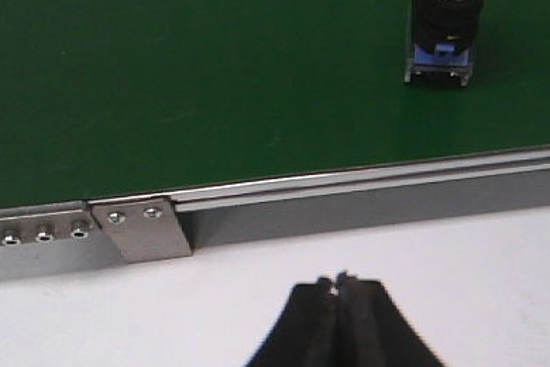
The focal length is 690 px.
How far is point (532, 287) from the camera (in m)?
0.357
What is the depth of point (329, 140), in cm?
31.4
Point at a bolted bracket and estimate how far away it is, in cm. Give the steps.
Location: (144, 229)
Opposite edges: (105, 233), (181, 226)
Span in pixels = √((181 − 105)² + (233 − 226)²) = 76 px
True span ≈ 3.4 cm
Distance = focal length × true span / span in pixels = 690 × 3.4 / 76 = 30.9 cm
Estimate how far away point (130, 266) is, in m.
0.359
